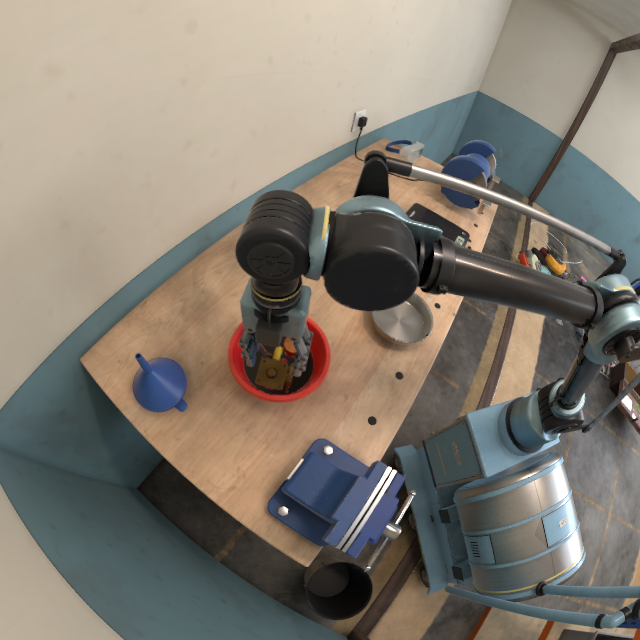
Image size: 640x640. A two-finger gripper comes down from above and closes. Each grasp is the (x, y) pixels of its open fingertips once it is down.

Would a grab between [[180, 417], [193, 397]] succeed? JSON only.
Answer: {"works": false, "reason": "misses"}

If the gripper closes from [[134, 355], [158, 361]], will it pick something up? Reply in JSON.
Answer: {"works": true}

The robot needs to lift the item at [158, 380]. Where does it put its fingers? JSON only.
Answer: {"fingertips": [[135, 373], [152, 355]]}

